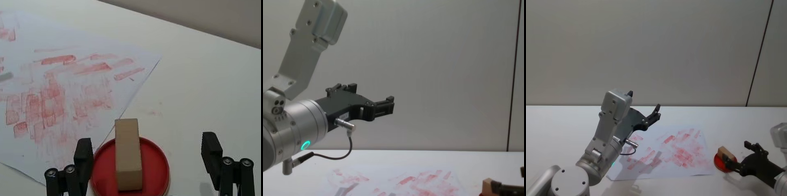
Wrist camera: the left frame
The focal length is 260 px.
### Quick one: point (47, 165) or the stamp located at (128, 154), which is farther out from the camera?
point (47, 165)

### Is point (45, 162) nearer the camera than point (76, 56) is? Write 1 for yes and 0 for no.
1

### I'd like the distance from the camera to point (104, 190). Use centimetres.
20.4

